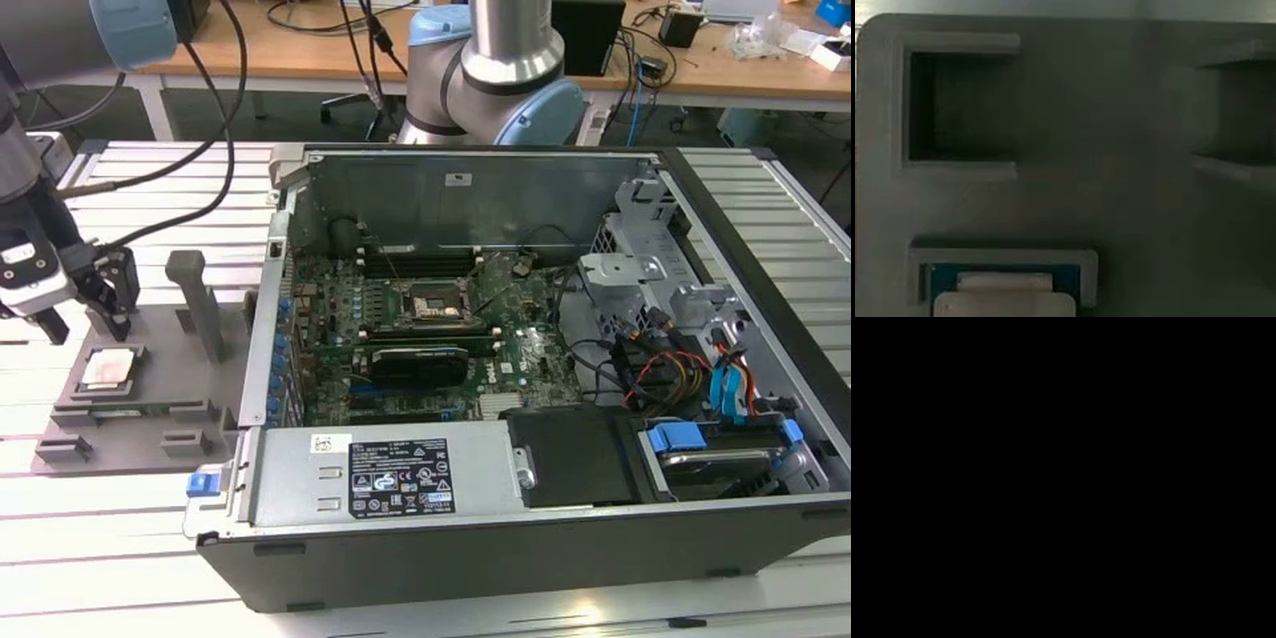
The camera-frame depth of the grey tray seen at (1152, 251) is 22 cm.
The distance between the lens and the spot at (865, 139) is 20 cm.
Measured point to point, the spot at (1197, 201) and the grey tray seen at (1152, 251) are 2 cm apart.
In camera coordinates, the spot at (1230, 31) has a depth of 21 cm.
